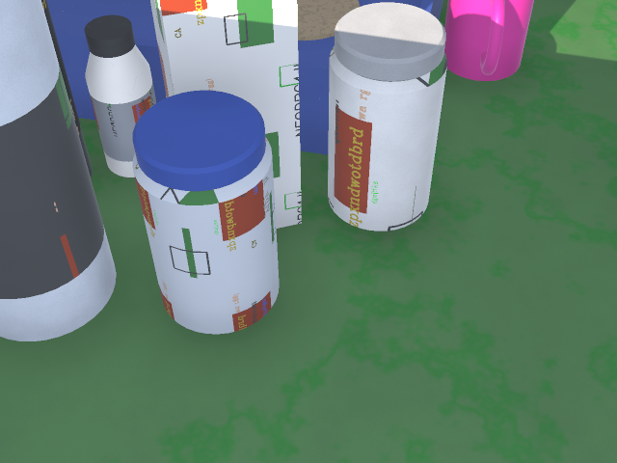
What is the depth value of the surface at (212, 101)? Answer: Approx. 41.6 centimetres.
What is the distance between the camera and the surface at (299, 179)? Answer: Approx. 50.8 centimetres.
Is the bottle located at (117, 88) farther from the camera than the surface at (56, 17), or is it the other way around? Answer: The surface at (56, 17).
